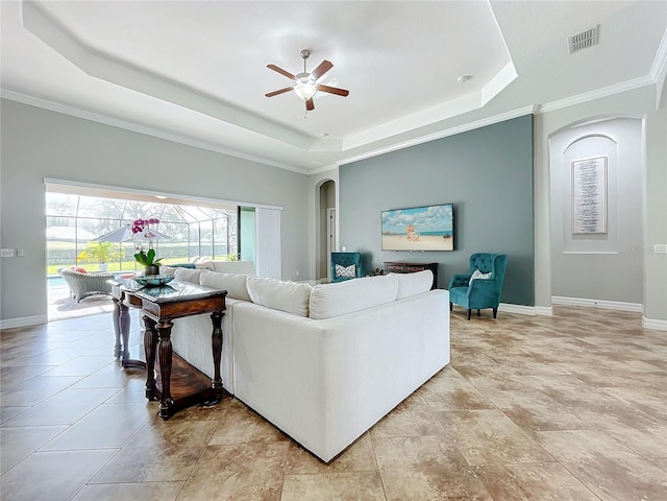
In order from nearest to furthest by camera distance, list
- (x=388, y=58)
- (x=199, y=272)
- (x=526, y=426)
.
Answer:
(x=526, y=426) < (x=199, y=272) < (x=388, y=58)

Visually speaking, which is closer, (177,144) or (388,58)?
(388,58)

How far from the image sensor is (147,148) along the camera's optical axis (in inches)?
196

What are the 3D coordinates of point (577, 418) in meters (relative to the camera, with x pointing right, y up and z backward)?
(1.53, -1.05, -1.80)

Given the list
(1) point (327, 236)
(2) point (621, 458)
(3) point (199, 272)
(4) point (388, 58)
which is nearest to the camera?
(2) point (621, 458)

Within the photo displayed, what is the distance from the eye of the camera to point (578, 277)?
5.12 meters

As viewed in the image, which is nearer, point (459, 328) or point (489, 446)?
point (489, 446)

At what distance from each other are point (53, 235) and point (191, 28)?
7850 millimetres

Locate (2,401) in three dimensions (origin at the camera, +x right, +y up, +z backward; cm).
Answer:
(-235, -107, -204)

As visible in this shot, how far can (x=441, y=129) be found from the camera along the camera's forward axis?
202 inches

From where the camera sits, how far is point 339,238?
7.23 m

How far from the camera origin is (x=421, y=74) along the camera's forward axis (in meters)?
3.79

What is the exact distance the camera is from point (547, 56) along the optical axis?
10.3 feet

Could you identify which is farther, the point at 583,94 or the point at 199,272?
the point at 583,94

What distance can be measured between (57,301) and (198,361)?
5.96 meters

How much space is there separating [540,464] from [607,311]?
4.72 metres

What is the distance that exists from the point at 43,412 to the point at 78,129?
4.19 meters

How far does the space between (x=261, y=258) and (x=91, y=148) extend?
11.9 feet

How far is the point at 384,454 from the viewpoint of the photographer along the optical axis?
4.93 feet

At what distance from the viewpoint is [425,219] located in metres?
5.51

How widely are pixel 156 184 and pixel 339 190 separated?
12.7 ft

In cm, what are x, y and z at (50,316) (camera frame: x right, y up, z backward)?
(-445, -104, -452)

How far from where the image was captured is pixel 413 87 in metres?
4.10
